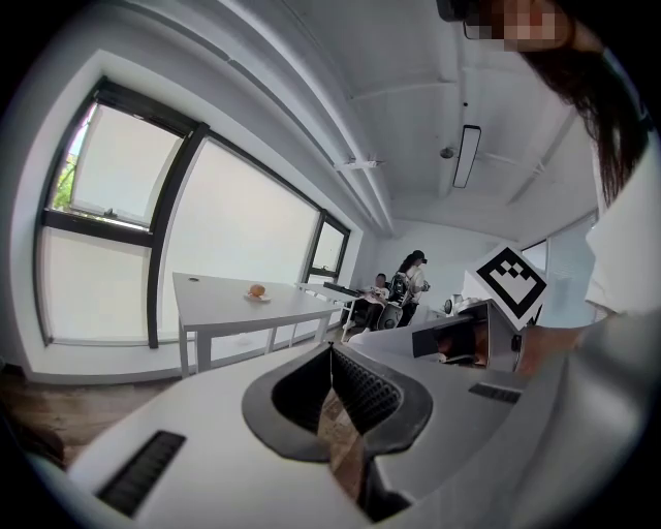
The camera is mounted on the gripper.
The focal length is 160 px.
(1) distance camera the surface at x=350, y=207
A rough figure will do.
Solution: Depth: 7 feet.
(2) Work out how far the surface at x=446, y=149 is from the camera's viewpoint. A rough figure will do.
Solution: Its depth is about 5 feet.
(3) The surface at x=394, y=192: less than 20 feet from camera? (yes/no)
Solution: Yes
